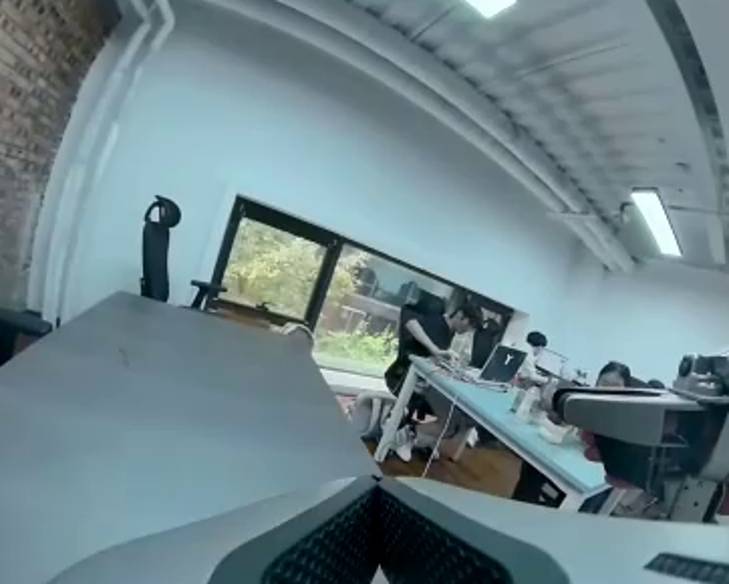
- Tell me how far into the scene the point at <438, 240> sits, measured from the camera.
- Looking through the camera, the point at <438, 240> is about 2.72 metres away.
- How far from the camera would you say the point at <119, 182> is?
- The camera is separated from the point at <119, 182> by 1.73 metres.
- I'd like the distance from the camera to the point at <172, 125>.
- The range from the camera to the point at <172, 125> is 1.79 metres.
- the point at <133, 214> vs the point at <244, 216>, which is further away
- In terms of distance to the camera, between the point at <133, 214> and the point at <244, 216> the larger belongs to the point at <244, 216>.
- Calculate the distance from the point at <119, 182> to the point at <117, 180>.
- In the real scene, the point at <119, 182> and the point at <117, 180> are separated by 0.02 metres, point to point.
